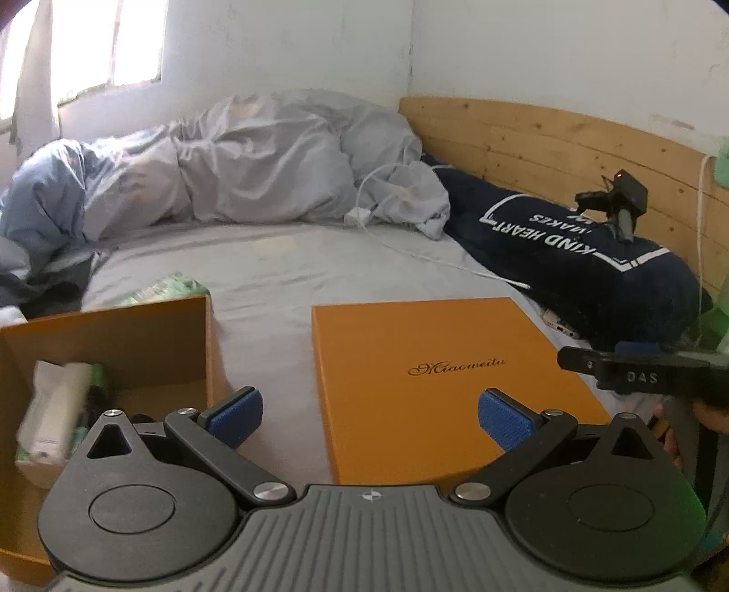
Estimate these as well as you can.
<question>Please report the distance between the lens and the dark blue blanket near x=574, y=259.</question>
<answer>47.2cm</answer>
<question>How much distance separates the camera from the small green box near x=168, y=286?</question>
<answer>40.7cm</answer>
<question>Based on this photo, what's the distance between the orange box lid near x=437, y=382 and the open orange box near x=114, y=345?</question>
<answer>32.0cm</answer>
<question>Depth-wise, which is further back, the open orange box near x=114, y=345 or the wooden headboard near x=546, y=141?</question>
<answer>The wooden headboard</answer>
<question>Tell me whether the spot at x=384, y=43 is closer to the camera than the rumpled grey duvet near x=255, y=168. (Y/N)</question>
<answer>N</answer>
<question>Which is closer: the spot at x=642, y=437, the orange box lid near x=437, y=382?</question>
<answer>The spot at x=642, y=437</answer>
